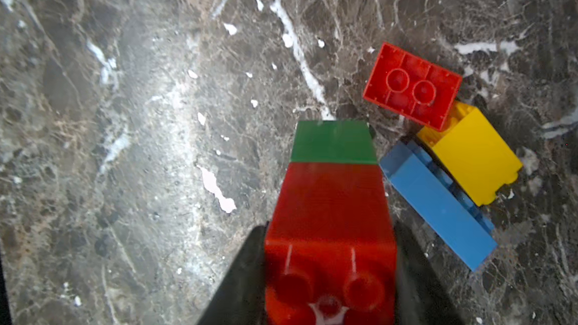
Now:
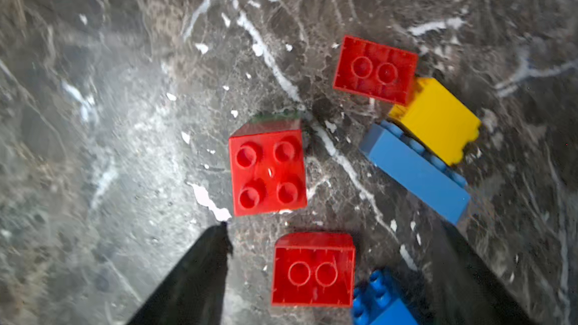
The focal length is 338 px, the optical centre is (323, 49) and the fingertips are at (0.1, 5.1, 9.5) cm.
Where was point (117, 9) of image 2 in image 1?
out of view
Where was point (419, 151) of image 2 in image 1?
[447, 184]
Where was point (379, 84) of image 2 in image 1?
[413, 102]
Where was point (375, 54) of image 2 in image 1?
[414, 69]
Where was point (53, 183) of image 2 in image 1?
[66, 139]
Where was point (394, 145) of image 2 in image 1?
[421, 172]
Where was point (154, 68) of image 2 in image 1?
[179, 42]
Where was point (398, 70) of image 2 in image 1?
[437, 91]
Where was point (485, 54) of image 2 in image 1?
[537, 88]
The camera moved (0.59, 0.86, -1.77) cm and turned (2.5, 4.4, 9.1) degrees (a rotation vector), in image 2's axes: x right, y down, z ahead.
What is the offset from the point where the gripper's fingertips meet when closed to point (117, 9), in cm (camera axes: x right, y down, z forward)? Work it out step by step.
Same point in image 1: out of view, so can't triangulate
Depth by eye ~ 21.9 cm
Right of the camera ~ -13.4 cm
Down from the camera ~ -2.4 cm
Offset = (right, down, depth) - fingertips = (-13.4, -2.4, 21.9) - (0.1, 5.1, 9.5) = (-13.5, -7.5, 12.4) cm
Between the fingers? no
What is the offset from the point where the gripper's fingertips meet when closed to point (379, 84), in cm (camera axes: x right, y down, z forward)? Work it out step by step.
Same point in image 1: (413, 102)
Lens distortion: small
With the camera's turn undone = (413, 102) rotated by (-2.5, -4.4, -9.1) degrees = (395, 103)
Shift in y = 103 - 84 = 19 px
Pixels from centre = 103 - 49 = 54 px
Depth = (focal length * move down - pixels from centre * move ahead) / shift = (338 * 0.86 - 54 * (-1.77)) / 19 = (290.68 - (-95.58)) / 19 = 386.26 / 19 = 20.3 cm
Right of the camera = (x - centre x) * depth / focal length = (379 - 323) * 20.3 / 338 = 3.4 cm
Down from the camera = (y - centre y) * depth / focal length = (84 - 49) * 20.3 / 338 = 2.1 cm
Offset = (right, down, depth) - fingertips = (3.4, 2.1, 20.3) - (0.1, 5.1, 9.5) = (3.3, -3.0, 10.8) cm
Between the fingers? no
